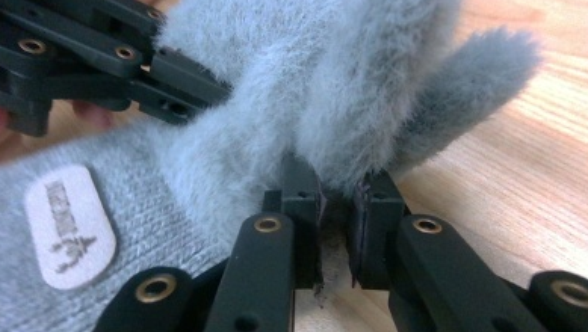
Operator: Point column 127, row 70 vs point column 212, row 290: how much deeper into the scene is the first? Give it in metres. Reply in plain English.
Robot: Point column 127, row 70 is farther from the camera than point column 212, row 290 by 0.044 metres.
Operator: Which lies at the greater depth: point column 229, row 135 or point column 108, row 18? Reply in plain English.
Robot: Out of point column 229, row 135 and point column 108, row 18, the one further from the camera is point column 108, row 18.
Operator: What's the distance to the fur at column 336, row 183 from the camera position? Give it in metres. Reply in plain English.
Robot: Relative to the camera, the fur at column 336, row 183 sits at a depth of 0.087 metres.
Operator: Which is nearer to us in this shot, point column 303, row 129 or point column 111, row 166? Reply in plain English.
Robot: Of the two, point column 303, row 129 and point column 111, row 166, the one nearest the camera is point column 303, row 129.
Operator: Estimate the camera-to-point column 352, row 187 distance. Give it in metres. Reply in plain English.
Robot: Measured from the camera, point column 352, row 187 is 0.087 metres away.
